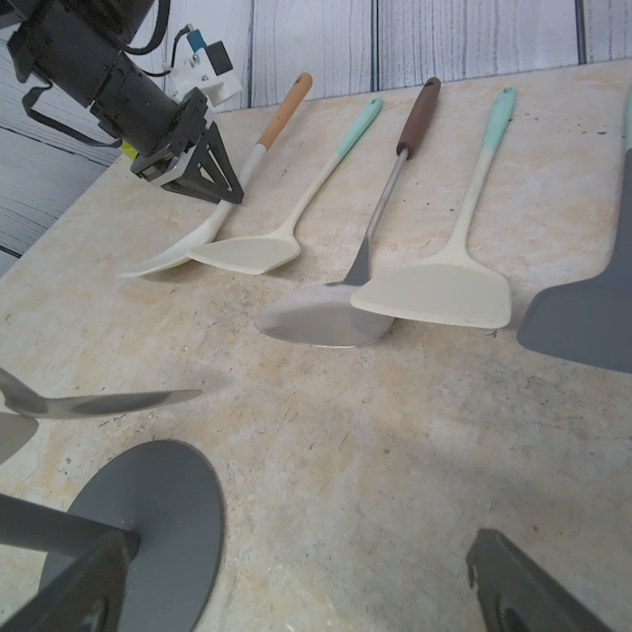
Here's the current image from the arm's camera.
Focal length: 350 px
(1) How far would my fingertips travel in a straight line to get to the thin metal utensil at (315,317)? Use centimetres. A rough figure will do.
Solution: 17 cm
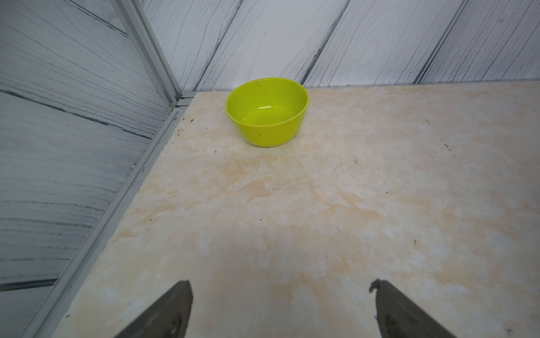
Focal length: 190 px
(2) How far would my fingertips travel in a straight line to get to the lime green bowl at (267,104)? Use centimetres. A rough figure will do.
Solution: 27 cm
